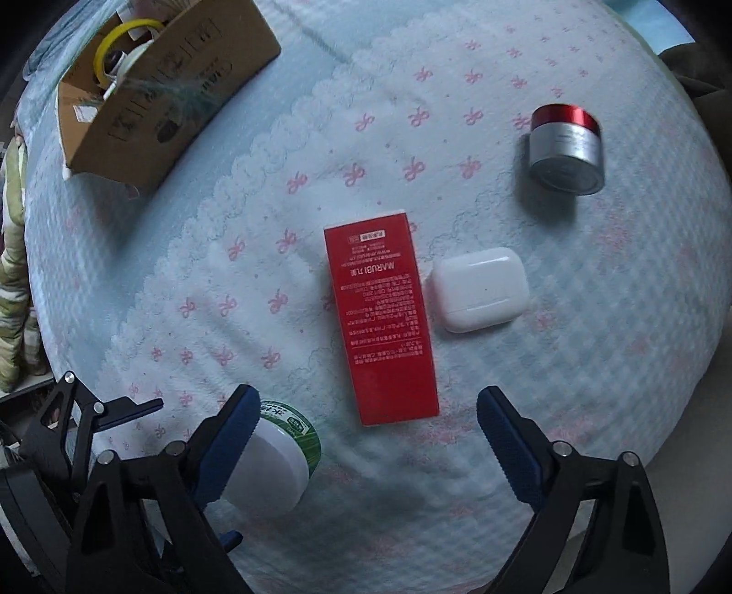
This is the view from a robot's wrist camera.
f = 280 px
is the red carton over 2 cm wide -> yes
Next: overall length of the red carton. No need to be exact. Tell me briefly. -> close to 10 cm
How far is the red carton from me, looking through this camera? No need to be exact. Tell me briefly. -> 12 cm.
